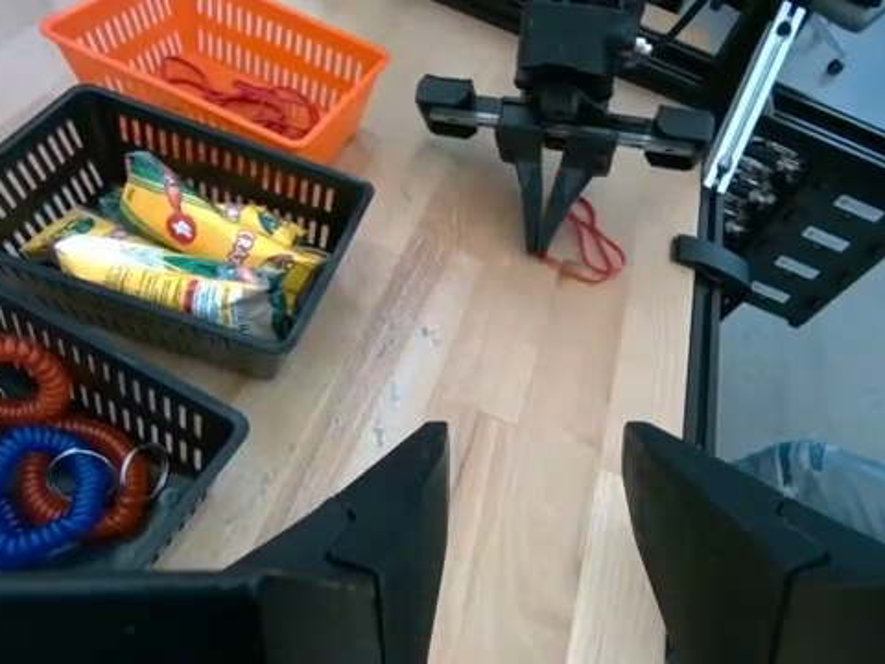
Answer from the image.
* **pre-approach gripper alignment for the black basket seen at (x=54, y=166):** Left 0.215 m, up 0.036 m.
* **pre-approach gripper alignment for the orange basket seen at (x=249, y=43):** Left 0.161 m, up 0.104 m.
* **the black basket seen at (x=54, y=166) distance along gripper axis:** 0.198 m.
